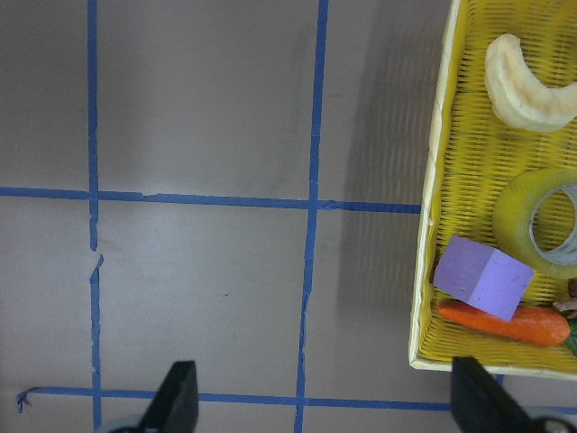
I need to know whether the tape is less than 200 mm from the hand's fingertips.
Nope.

